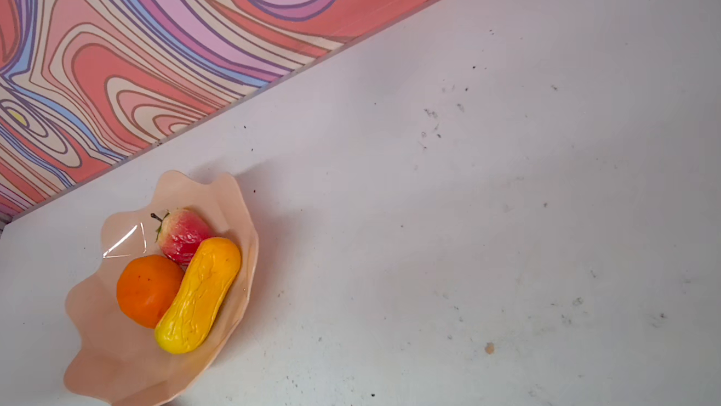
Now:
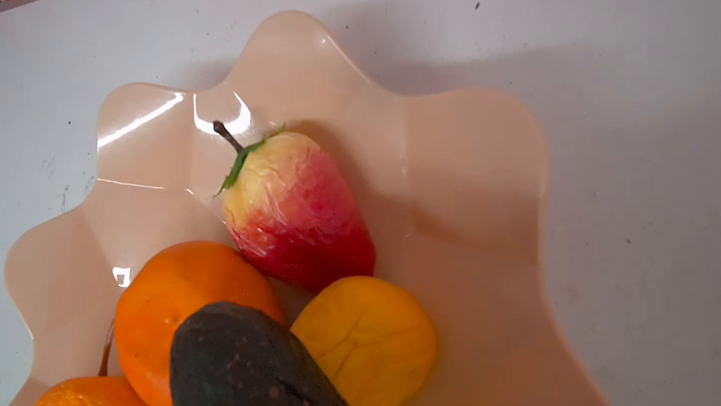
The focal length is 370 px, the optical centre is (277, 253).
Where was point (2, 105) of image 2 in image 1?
[42, 256]
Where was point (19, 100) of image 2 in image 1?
[53, 250]
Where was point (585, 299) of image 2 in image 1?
[294, 238]
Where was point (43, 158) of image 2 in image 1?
[70, 273]
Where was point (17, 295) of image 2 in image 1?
[71, 312]
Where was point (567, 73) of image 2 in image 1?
[283, 168]
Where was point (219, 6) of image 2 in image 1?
[157, 177]
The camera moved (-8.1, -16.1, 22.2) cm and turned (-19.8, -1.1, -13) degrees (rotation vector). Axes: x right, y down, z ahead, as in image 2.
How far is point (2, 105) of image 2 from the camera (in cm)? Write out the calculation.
Match in image 1: (42, 256)
Lens distortion: small, but non-square pixels can throw off triangulation
Depth ~ 38.4 cm
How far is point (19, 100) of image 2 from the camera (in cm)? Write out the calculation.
Match in image 1: (53, 250)
Lens distortion: small, but non-square pixels can throw off triangulation
Depth ~ 37.2 cm
